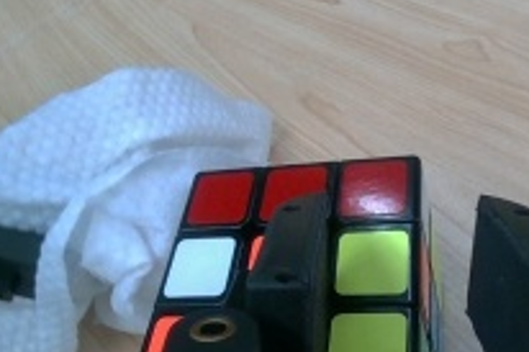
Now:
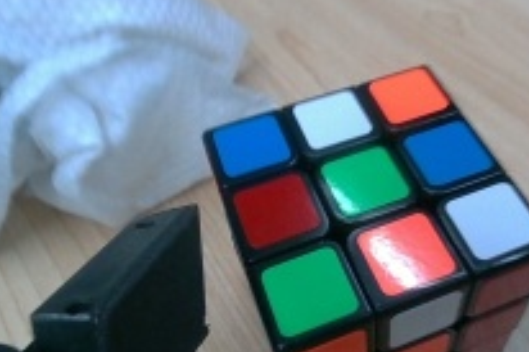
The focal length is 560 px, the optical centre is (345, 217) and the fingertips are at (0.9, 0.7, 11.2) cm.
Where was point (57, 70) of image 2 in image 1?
[87, 198]
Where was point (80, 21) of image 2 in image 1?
[110, 147]
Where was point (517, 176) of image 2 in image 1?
out of view
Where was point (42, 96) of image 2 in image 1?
[79, 226]
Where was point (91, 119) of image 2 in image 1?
[135, 239]
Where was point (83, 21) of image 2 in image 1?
[112, 147]
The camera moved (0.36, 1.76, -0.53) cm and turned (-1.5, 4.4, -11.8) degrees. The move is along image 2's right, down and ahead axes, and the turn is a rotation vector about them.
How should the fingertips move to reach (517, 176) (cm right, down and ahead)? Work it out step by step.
In image 1: out of view, so can't triangulate
Estimated depth ~ 18.3 cm
Right of the camera = (x - centre x) * depth / focal length = (517 - 345) * 18.3 / 560 = 5.6 cm
Down from the camera = (y - centre y) * depth / focal length = (176 - 217) * 18.3 / 560 = -1.3 cm
Offset = (right, down, depth) - fingertips = (5.6, -1.3, 18.3) - (0.9, 0.7, 11.2) = (4.7, -2.0, 7.1) cm
Would closing now pinch that exact spot? no
